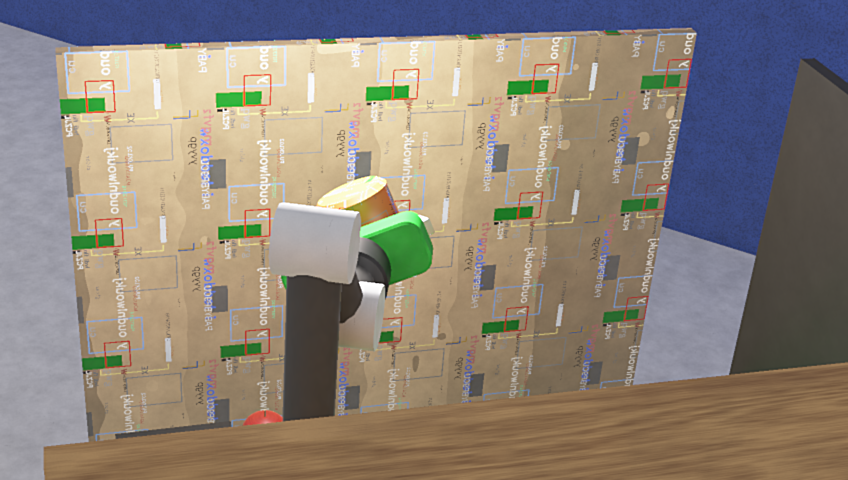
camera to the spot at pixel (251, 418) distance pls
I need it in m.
1.62 meters
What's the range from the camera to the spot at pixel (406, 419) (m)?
0.81 meters
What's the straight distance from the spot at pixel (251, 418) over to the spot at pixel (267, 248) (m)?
0.37 meters
